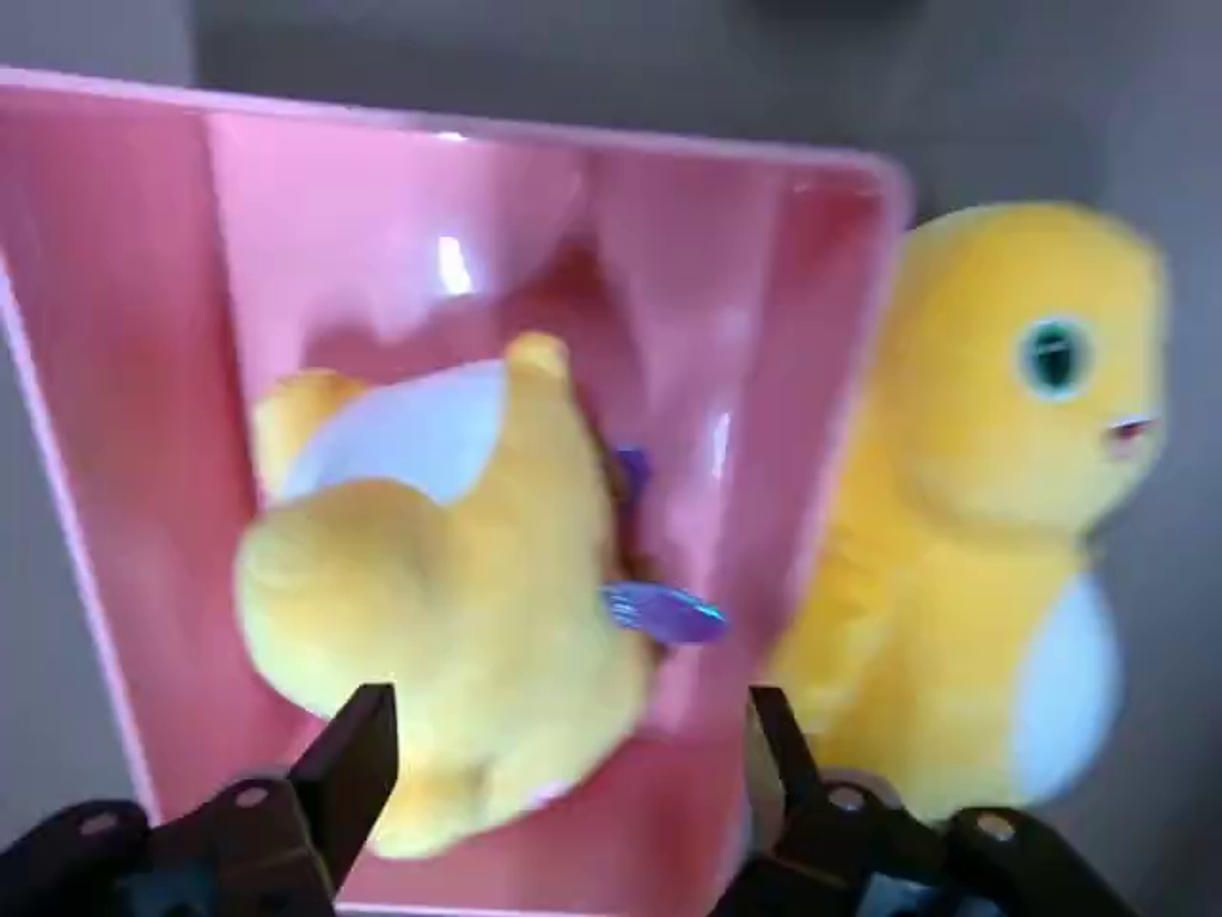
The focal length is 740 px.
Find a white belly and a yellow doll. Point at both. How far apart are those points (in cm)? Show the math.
White belly: pixel (1066, 698), depth ~ 24.6 cm
Yellow doll: pixel (426, 553), depth ~ 21.6 cm
Gap across the image ~ 21.3 cm
Depth gap = 24.6 - 21.6 = 3.0 cm
Total distance = sqrt(gap across the image**2 + depth gap**2) = sqrt(21.3**2 + 3.0**2) = 21.5 cm
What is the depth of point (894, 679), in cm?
24.0
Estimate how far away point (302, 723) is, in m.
0.402
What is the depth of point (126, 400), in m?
0.249
